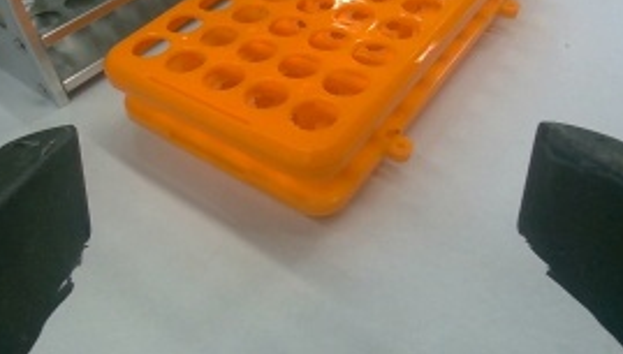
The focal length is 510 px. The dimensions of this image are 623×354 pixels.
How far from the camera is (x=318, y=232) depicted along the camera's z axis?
0.213 m

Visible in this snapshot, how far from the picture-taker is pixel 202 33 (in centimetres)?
22.7

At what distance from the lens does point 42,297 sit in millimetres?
78

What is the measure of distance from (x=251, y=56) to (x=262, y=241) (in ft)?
0.270

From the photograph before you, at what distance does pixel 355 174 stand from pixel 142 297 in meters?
0.097

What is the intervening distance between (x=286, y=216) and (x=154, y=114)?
0.076 meters

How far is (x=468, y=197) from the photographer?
8.82 inches

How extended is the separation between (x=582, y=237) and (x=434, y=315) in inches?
4.37

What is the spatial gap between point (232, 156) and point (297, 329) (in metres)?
0.073

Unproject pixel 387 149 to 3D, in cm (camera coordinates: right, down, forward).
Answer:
(3.2, -1.2, 22.0)

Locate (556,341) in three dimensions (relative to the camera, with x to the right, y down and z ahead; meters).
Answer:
(0.083, 0.056, 0.181)

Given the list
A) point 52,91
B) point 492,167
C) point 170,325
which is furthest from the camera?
point 52,91

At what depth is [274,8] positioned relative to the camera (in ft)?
0.785

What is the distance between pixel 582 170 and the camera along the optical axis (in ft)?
0.270

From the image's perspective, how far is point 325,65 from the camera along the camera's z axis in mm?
207

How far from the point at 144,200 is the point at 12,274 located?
0.159 metres

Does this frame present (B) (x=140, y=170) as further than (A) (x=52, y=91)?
No

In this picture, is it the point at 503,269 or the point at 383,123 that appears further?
the point at 383,123

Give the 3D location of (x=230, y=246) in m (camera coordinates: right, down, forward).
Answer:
(-0.034, 0.029, 0.208)

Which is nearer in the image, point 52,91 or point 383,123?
point 383,123

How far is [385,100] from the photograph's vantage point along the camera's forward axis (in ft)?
0.646

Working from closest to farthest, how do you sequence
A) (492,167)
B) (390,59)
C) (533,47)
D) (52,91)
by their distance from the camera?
1. (390,59)
2. (492,167)
3. (52,91)
4. (533,47)

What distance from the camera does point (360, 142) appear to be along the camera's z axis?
190 mm
